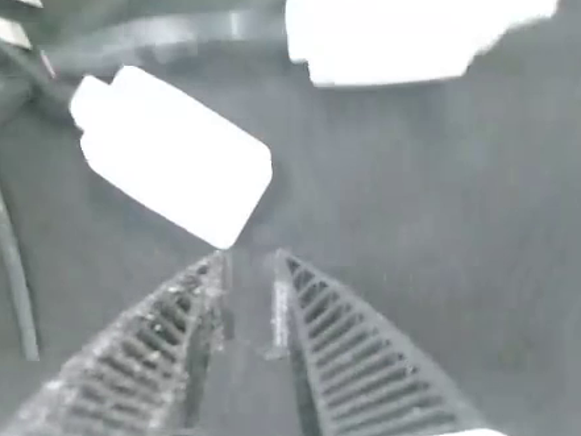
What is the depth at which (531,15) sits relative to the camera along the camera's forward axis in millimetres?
204

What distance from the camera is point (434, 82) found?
201 mm

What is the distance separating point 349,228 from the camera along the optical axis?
0.201m

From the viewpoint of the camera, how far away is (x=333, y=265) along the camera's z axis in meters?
0.202

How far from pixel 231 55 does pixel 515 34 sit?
0.098m

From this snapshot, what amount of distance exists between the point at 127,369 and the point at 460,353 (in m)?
0.149

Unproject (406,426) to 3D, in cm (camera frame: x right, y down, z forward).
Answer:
(1.6, 2.9, 8.6)

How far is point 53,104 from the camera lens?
0.180 meters

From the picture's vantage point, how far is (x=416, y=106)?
0.201 meters

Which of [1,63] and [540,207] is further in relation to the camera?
[540,207]

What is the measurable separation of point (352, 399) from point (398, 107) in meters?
0.129

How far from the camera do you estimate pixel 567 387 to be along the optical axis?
223 mm

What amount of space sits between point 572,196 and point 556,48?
0.173 feet

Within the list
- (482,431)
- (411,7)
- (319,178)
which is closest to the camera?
(482,431)

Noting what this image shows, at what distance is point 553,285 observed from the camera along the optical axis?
0.714 feet

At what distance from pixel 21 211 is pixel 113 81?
0.049m

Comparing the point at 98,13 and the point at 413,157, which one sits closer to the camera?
the point at 98,13

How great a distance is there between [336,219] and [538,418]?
0.106 meters

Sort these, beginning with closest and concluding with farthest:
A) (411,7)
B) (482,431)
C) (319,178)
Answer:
1. (482,431)
2. (411,7)
3. (319,178)

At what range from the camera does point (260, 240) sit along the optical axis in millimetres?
196

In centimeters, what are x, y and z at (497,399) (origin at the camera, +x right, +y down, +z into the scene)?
(7.4, 6.5, 21.8)

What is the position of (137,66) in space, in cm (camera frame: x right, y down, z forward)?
(-4.7, -4.7, 18.3)
